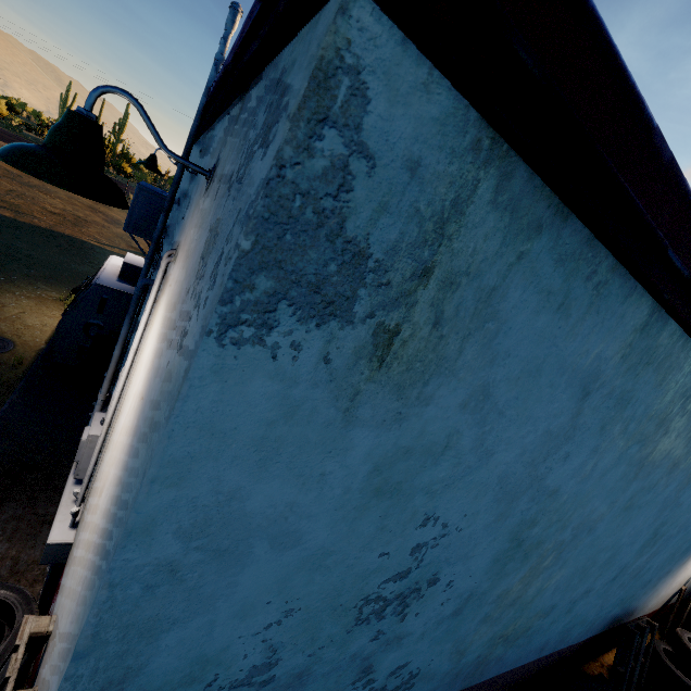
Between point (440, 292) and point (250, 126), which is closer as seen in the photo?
point (440, 292)

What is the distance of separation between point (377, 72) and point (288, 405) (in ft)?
2.60

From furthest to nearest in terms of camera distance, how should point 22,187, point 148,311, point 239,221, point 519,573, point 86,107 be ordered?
point 22,187 > point 519,573 > point 148,311 > point 86,107 > point 239,221

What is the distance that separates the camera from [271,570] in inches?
48.6

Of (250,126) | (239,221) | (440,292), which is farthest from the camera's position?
(250,126)

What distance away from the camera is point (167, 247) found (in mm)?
3170

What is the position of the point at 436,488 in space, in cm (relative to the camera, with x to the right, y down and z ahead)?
(38, 59, 144)

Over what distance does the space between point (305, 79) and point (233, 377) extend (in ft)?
2.14

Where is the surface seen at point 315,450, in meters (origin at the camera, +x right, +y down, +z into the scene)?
(-0.09, 0.32, 1.07)

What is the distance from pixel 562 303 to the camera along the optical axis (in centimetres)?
126

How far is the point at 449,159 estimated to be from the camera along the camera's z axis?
842 millimetres

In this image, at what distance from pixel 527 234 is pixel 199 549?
1373 mm

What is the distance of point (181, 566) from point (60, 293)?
9405 millimetres

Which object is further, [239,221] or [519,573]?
[519,573]

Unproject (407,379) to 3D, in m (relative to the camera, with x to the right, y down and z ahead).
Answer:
(0.20, 0.11, 1.10)

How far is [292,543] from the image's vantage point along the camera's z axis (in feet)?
4.00

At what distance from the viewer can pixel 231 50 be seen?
1739 millimetres

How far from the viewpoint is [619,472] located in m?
2.24

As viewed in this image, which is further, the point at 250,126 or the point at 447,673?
the point at 447,673

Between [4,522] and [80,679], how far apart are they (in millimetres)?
3235

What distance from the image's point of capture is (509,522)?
1.88 metres

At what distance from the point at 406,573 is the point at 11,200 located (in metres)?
18.4

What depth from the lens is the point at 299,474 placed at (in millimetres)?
1087
